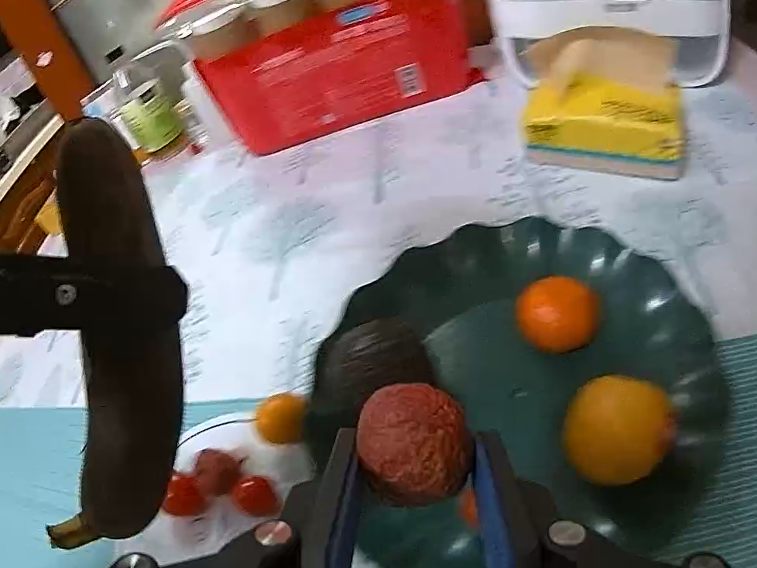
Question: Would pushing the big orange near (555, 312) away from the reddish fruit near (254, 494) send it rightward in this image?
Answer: yes

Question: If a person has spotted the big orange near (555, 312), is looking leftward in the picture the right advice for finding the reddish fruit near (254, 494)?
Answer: yes

